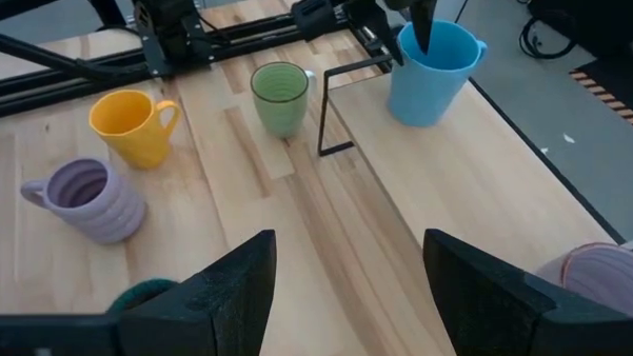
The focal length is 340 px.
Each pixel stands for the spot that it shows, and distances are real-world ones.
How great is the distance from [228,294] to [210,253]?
45.1 cm

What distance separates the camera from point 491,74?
6.451 ft

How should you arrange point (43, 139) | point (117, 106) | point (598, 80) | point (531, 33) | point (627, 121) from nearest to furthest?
point (117, 106) → point (43, 139) → point (627, 121) → point (598, 80) → point (531, 33)

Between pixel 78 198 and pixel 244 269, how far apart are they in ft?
1.604

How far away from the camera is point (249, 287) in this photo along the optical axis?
0.077 metres

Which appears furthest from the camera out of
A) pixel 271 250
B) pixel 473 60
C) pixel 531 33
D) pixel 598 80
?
pixel 531 33

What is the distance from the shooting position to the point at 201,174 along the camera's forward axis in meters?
0.557

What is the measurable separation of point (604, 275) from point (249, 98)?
1.872ft

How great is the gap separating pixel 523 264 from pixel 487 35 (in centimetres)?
225.0

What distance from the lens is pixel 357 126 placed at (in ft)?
1.405

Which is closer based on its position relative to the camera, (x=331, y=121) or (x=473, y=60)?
(x=473, y=60)

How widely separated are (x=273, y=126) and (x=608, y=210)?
168.8 cm

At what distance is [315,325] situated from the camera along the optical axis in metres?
0.439

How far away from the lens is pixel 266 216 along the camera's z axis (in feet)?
1.705

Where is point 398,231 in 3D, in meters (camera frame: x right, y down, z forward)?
(0.124, 0.080, 0.512)

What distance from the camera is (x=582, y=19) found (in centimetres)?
201.7

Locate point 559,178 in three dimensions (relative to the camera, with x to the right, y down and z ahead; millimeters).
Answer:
(1153, 3, 1587)

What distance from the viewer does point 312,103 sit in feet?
2.120

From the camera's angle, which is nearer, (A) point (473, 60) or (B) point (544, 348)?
(B) point (544, 348)

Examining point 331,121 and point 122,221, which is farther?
point 331,121

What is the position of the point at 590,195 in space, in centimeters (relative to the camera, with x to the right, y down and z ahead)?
(126.6, 8.0, 154.1)

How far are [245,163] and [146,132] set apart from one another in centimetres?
15.3

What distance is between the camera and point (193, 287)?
0.068 m
